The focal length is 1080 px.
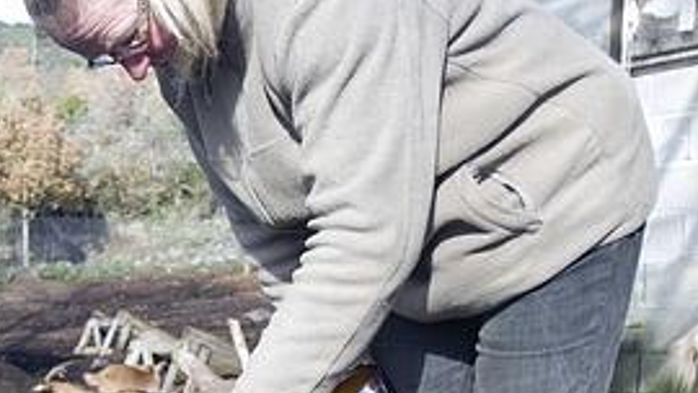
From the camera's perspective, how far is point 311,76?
1.70m

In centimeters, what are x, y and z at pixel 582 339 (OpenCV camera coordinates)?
(46, 28, 208)

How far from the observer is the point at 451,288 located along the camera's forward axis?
2.02 metres

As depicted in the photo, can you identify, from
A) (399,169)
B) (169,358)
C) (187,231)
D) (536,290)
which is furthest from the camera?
(187,231)

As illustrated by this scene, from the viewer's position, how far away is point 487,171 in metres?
1.94

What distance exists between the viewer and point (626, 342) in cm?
849

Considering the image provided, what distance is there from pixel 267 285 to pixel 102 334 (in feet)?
41.1

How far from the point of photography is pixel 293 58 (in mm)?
1720

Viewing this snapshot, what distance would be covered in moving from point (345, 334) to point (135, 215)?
1273 inches

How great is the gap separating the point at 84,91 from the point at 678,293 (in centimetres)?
3891

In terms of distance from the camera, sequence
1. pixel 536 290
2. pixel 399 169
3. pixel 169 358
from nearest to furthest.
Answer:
pixel 399 169 < pixel 536 290 < pixel 169 358

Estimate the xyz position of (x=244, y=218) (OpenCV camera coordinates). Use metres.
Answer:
(-0.23, 0.05, 2.32)

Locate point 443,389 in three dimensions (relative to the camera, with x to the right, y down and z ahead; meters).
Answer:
(0.20, 0.42, 2.31)

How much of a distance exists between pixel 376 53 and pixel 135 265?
28841 mm

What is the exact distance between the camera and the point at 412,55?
170 centimetres

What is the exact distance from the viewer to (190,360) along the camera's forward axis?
1037cm

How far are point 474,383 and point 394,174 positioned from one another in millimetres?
729

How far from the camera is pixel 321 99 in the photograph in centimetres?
169

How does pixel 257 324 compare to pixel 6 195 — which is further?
pixel 6 195

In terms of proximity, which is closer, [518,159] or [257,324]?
[518,159]

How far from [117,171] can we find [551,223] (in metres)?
33.0

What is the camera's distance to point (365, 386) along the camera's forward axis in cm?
215
